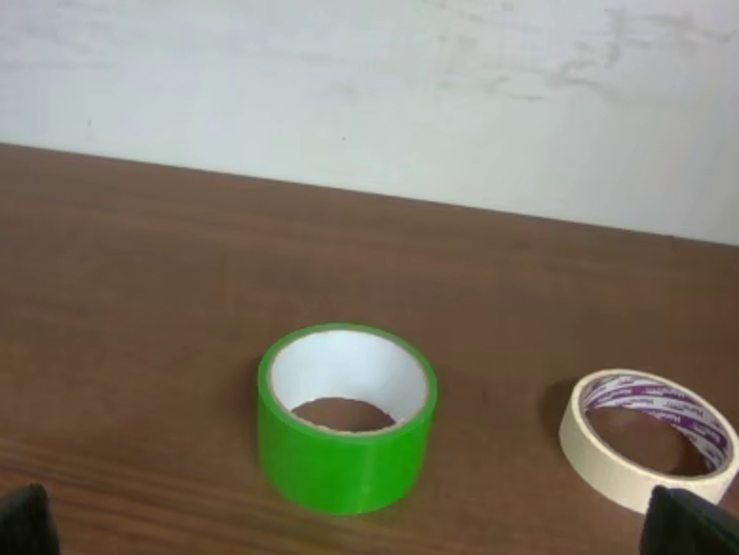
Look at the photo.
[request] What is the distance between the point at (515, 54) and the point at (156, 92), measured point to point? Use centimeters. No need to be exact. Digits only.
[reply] 35
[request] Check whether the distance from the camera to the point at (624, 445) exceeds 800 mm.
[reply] No.
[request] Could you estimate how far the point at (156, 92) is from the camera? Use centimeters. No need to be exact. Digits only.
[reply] 61
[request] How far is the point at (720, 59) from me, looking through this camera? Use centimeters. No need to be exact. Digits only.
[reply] 53
